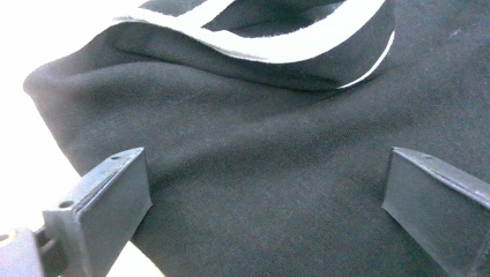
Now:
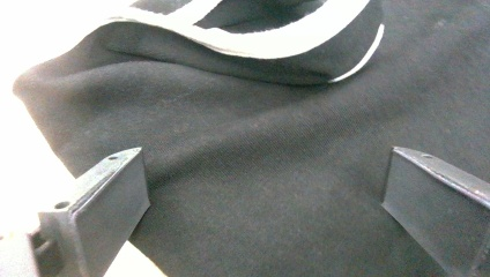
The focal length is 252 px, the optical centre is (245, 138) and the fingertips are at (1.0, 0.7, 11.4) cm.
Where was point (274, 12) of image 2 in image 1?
[284, 16]
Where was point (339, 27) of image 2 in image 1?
[348, 33]
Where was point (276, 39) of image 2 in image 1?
[285, 44]
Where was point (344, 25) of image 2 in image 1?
[354, 32]
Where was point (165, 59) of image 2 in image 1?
[173, 60]
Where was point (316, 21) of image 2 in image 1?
[325, 27]
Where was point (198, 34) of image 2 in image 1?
[206, 36]
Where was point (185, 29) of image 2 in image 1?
[194, 31]
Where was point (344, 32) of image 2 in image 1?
[354, 39]
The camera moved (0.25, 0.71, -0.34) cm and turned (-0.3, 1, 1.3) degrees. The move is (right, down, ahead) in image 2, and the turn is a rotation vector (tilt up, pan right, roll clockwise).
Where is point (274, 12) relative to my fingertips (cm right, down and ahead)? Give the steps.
Same point in image 1: (284, 16)
Lens distortion: small
Without the rotation = (284, 16) rotated by (0.3, -1, -1.3) degrees = (277, 14)
Shift in x = 277 - 274 = 3 px, too small to triangulate
Depth by eye: about 16.2 cm
Right of the camera = (x - centre x) * depth / focal length = (274 - 245) * 16.2 / 252 = 1.9 cm
Down from the camera = (y - centre y) * depth / focal length = (12 - 138) * 16.2 / 252 = -8.1 cm
From the fingertips = (right, down, depth) - fingertips = (1.9, -8.1, 16.2) - (1.0, 0.7, 11.4) = (0.9, -8.8, 4.8) cm
If I closed now, would that point be between the fingertips? no
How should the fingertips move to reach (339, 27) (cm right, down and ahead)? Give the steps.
Same point in image 1: (348, 33)
Lens distortion: small
Without the rotation = (348, 33) rotated by (0.3, -1, -1.3) degrees = (341, 30)
Shift in y = 30 - 27 = 3 px, too small to triangulate
Depth by eye: about 13.4 cm
Right of the camera = (x - centre x) * depth / focal length = (339 - 245) * 13.4 / 252 = 5.0 cm
Down from the camera = (y - centre y) * depth / focal length = (27 - 138) * 13.4 / 252 = -5.9 cm
From the fingertips = (right, down, depth) - fingertips = (5.0, -5.9, 13.4) - (1.0, 0.7, 11.4) = (4.0, -6.6, 2.0) cm
If I closed now, would that point be between the fingertips? no
